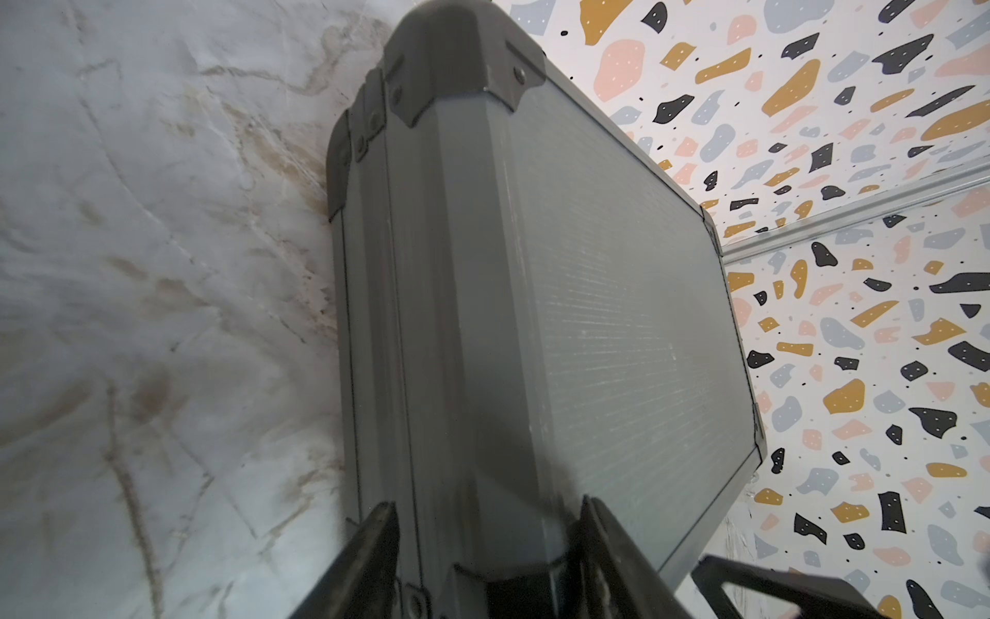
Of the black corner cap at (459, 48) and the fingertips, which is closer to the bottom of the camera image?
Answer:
the fingertips
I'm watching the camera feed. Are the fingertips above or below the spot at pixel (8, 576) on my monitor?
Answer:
above
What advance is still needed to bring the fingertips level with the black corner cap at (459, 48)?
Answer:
approximately 6.2 cm
